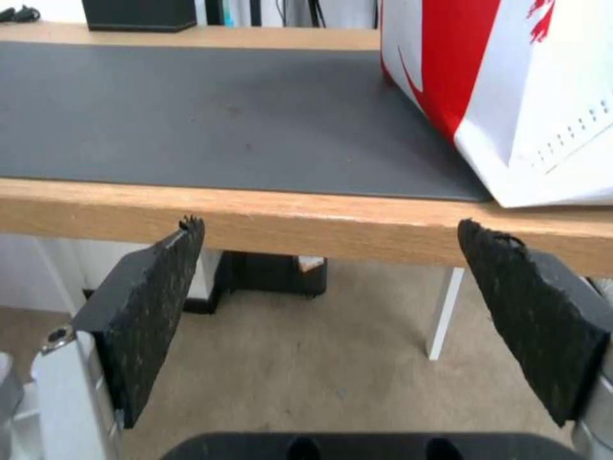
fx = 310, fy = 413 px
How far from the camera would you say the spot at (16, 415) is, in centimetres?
It's roughly 6.5 cm from the lens.
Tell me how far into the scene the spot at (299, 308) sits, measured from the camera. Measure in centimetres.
About 125.9 cm from the camera.
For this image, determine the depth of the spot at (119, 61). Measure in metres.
Looks like 0.467 m.
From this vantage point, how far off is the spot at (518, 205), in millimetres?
195 mm.
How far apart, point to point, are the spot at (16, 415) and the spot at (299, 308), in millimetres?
Estimated: 1212 mm.
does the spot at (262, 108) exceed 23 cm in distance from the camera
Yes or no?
Yes
